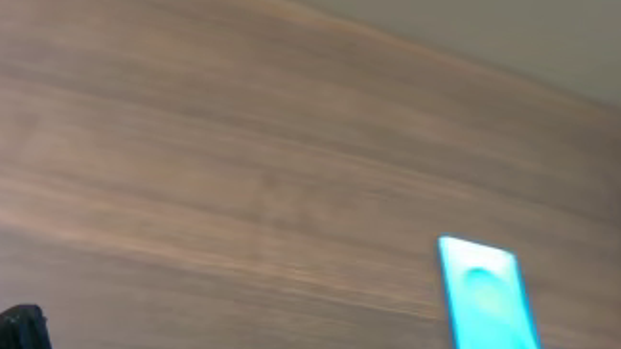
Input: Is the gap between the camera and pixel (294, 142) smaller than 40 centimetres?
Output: No
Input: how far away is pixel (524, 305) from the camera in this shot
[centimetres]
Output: 47.2
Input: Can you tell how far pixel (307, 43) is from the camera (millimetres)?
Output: 633
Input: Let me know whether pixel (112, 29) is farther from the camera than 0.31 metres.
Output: Yes
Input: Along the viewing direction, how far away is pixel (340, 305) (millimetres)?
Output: 420
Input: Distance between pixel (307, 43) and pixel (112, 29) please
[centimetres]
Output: 19.3
